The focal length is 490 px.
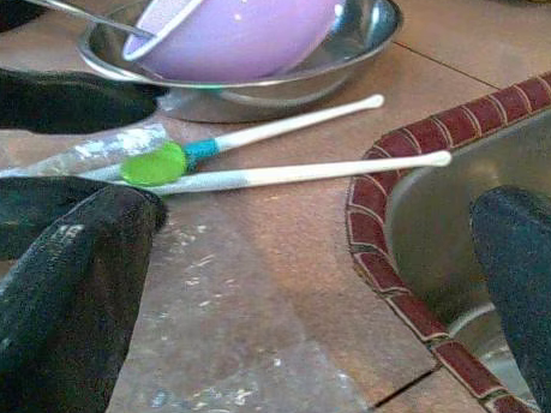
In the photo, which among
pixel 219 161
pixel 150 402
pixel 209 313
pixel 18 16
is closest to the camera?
pixel 150 402

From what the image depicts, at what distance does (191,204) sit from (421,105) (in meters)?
0.130

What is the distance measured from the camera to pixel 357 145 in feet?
0.717

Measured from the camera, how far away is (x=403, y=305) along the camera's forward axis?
14.9 cm

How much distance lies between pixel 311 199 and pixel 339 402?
8.3 centimetres

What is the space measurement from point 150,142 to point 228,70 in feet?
0.187

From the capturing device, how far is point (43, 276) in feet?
0.214

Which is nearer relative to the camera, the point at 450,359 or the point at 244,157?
the point at 450,359

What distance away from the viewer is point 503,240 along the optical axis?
0.086m

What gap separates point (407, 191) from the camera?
215mm

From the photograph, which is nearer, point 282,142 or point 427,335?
point 427,335

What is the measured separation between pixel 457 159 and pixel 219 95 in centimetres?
11.9

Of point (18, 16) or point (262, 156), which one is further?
point (18, 16)

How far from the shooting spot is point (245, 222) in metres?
0.184

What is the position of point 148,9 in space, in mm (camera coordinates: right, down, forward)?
(-75, -117, 279)

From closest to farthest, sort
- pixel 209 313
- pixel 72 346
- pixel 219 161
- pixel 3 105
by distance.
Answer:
pixel 72 346 → pixel 209 313 → pixel 3 105 → pixel 219 161

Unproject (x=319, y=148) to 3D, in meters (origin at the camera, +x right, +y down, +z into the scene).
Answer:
(0.021, -0.027, 0.220)

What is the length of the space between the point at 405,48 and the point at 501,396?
23.1 centimetres

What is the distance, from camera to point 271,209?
18.9 centimetres

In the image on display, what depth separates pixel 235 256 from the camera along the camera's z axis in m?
0.170

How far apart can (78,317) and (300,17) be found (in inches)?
6.53

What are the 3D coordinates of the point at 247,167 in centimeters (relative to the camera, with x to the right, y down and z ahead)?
(-1.2, -1.7, 21.4)

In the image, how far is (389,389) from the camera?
5.06 inches
